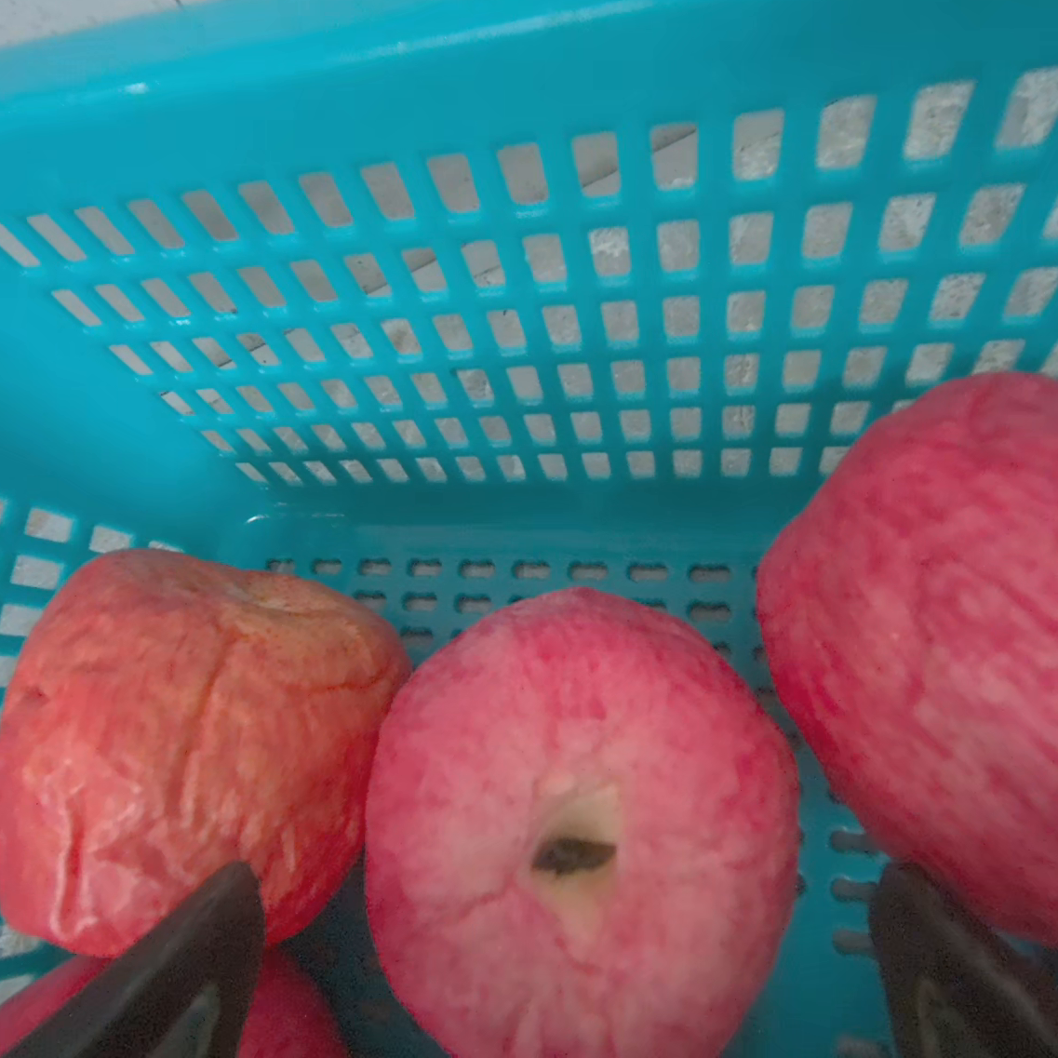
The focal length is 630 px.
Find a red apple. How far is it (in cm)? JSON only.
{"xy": [583, 842], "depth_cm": 8.9}
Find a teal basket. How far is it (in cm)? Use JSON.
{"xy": [614, 319], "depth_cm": 11.6}
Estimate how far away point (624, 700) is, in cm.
9.5
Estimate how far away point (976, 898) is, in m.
0.09
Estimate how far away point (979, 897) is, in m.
0.09
